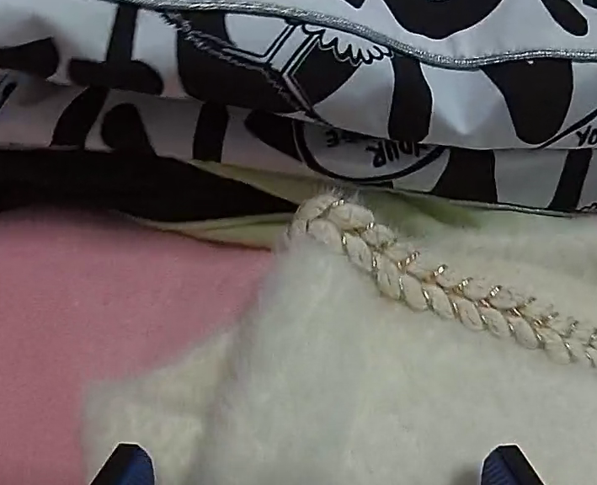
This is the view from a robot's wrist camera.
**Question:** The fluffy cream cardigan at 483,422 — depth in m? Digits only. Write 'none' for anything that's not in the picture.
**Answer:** 0.117

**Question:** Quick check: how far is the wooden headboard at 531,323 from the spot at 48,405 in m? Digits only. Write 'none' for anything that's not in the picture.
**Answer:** none

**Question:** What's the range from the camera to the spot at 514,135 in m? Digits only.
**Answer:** 0.140

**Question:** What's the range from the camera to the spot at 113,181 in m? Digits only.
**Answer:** 0.163

